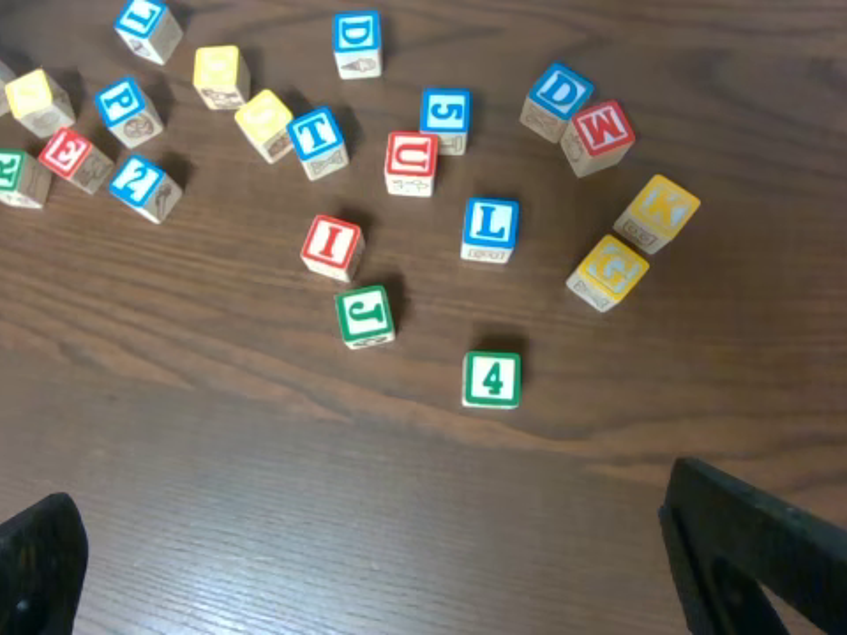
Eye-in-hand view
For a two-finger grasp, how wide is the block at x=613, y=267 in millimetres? roughly 30 millimetres
